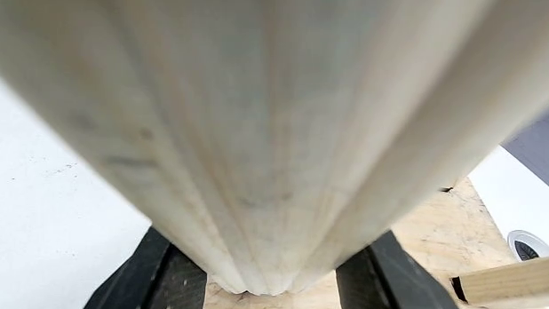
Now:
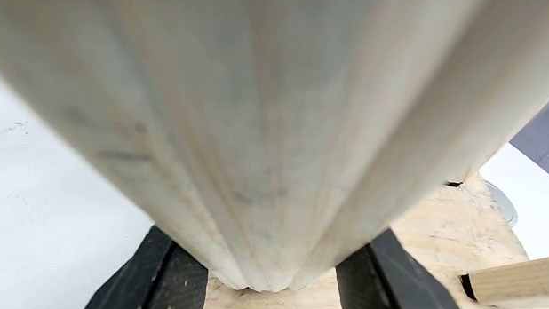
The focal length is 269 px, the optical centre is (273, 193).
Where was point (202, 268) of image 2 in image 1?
on the gripper
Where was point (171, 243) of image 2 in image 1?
on the gripper
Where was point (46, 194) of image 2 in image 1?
[90, 238]
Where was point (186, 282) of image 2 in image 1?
on the gripper
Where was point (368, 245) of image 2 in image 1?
on the gripper
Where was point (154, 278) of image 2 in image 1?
on the gripper
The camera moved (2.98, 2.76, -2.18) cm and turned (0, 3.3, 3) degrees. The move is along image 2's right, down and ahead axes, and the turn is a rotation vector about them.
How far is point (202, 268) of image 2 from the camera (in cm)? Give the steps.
Match in image 1: it moves with the camera, so can't triangulate
Depth by eye ≈ 8.0 cm
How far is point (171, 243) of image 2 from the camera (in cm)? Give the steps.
Match in image 1: it moves with the camera, so can't triangulate
Depth by eye ≈ 6.6 cm
